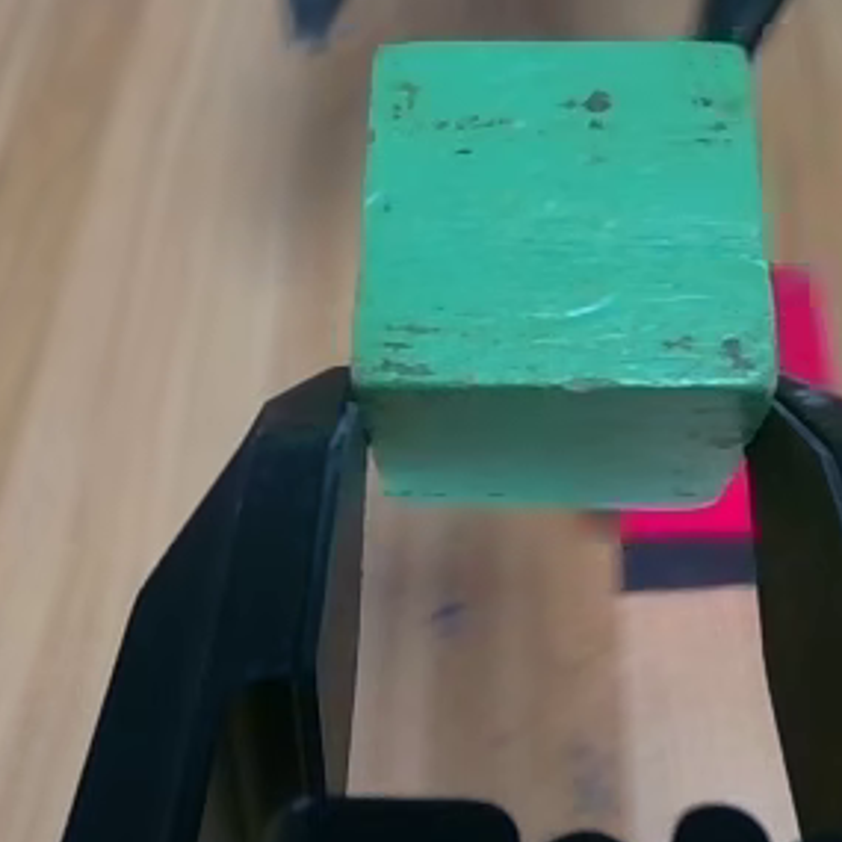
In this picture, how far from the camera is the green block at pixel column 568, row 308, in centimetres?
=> 10.6
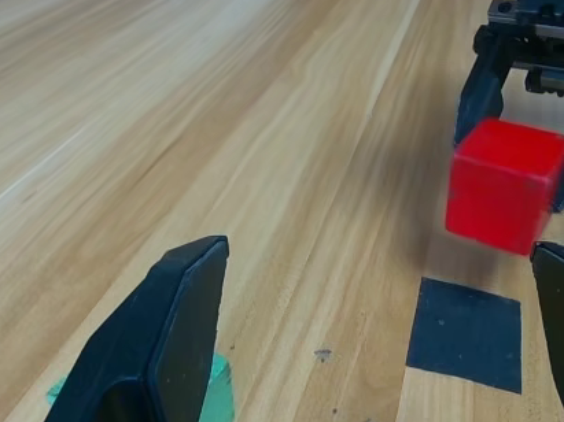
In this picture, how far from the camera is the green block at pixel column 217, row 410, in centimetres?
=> 18.2
